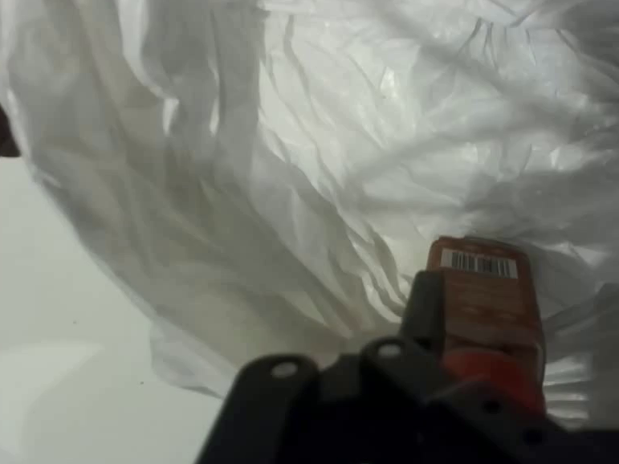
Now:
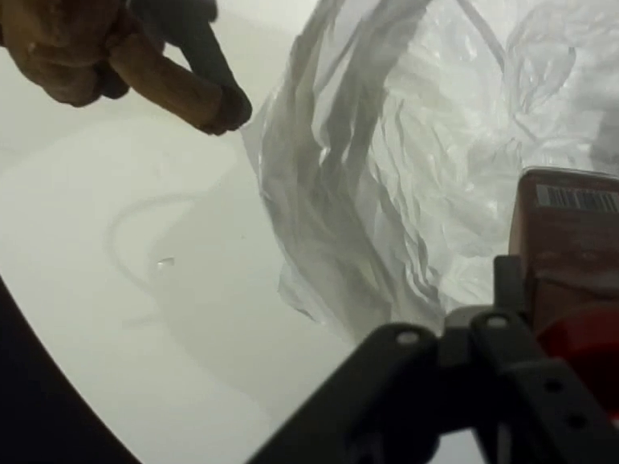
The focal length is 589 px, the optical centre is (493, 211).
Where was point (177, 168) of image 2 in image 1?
out of view
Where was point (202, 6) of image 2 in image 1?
out of view
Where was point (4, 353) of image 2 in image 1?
out of view
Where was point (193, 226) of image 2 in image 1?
out of view
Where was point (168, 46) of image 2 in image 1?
out of view
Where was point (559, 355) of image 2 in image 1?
on the gripper
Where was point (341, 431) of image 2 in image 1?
on the gripper
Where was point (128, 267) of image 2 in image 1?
out of view
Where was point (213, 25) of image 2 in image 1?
out of view
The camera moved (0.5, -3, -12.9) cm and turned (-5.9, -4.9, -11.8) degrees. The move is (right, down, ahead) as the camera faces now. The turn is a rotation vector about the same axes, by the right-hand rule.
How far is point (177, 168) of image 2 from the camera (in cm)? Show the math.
Match in image 1: out of view, so can't triangulate
Estimated depth ≈ 39.7 cm
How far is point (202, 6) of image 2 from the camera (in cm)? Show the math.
Match in image 1: out of view, so can't triangulate
Estimated depth ≈ 34.6 cm
